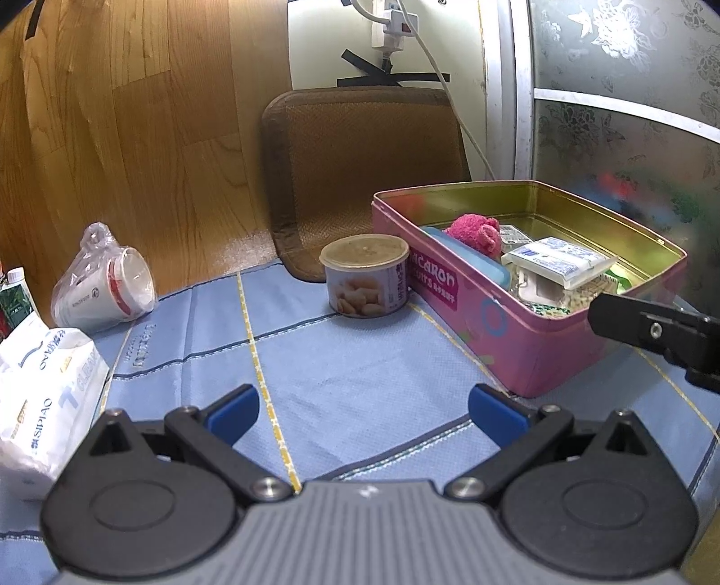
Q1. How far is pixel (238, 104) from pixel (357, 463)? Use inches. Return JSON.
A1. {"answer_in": 18.4}

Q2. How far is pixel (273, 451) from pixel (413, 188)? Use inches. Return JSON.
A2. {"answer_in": 14.3}

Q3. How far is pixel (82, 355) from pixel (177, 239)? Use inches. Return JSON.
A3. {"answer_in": 10.2}

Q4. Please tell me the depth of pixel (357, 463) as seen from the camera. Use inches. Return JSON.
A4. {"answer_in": 7.4}

